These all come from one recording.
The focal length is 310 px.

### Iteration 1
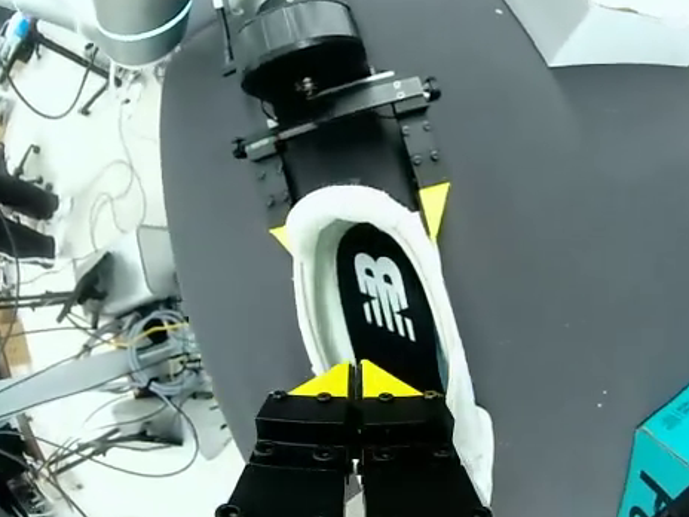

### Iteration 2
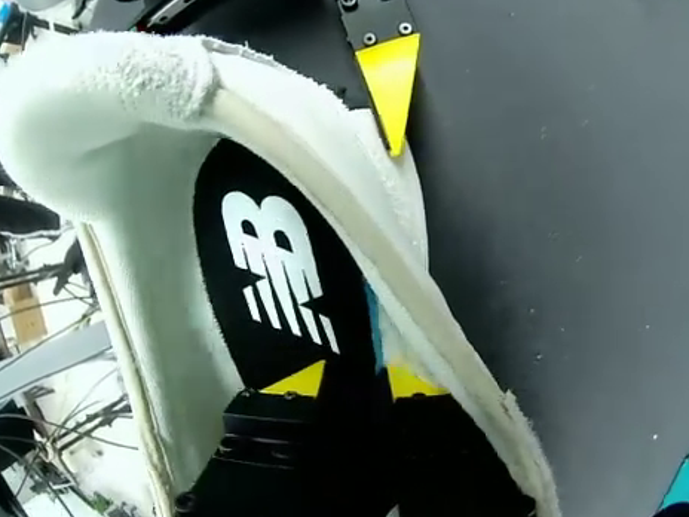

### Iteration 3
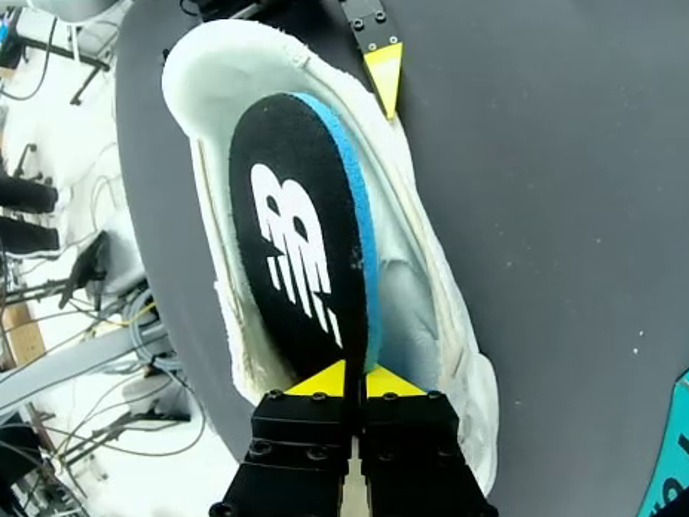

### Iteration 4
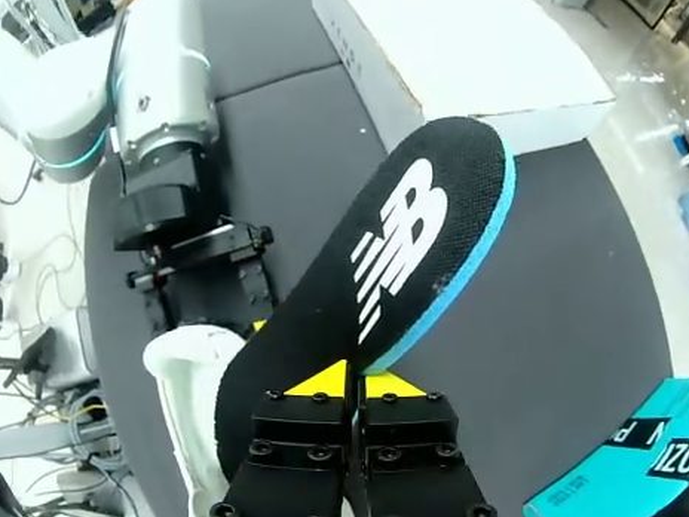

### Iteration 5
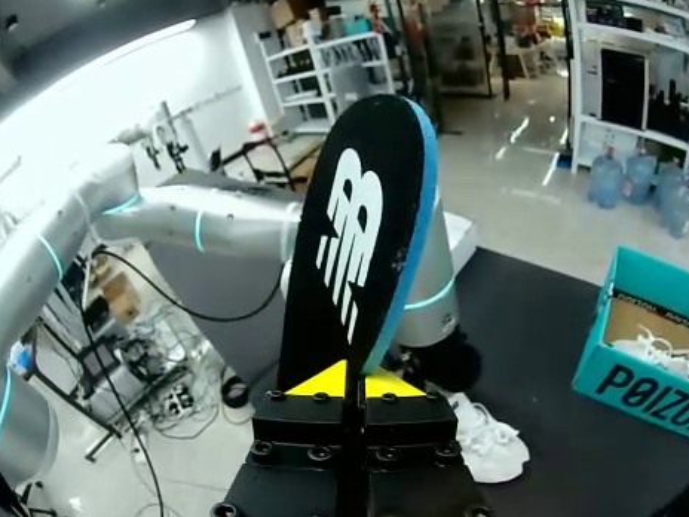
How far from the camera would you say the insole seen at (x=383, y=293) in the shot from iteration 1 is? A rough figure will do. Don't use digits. nineteen centimetres
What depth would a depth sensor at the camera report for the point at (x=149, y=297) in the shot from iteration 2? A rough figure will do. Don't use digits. eight centimetres
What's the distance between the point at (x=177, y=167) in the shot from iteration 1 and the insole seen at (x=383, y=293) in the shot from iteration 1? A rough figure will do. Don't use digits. twenty-four centimetres
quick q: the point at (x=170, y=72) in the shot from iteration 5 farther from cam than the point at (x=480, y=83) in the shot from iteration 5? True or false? false
